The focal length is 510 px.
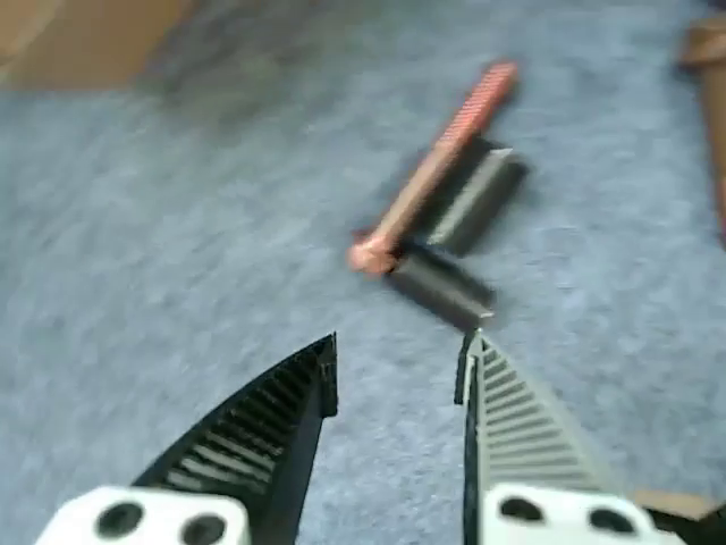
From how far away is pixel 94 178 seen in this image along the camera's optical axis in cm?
16.1

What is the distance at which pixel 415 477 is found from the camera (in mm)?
205

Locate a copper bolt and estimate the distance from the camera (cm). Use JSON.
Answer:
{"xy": [437, 165], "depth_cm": 15.6}

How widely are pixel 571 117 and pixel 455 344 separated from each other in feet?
0.269

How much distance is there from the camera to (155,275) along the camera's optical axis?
6.81 inches

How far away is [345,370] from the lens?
7.31 inches

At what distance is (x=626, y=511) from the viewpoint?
0.072 meters

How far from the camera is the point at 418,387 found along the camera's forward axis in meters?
0.188

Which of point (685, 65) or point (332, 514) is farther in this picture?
point (332, 514)

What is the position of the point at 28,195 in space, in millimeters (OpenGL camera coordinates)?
(-103, 22, -163)

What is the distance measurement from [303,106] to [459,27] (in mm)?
49

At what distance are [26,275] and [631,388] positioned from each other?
21.4 cm

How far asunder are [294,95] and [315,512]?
16.4cm

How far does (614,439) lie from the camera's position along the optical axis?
19.6 cm

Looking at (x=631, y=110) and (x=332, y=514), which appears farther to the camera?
(x=332, y=514)

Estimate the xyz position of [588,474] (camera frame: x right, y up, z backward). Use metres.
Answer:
(0.037, -0.033, -0.082)

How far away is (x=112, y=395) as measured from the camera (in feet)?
0.629

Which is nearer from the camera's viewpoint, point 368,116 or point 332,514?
point 368,116
